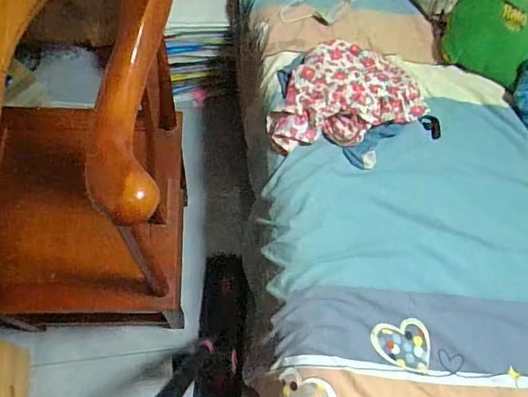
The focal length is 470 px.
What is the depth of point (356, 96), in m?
1.041
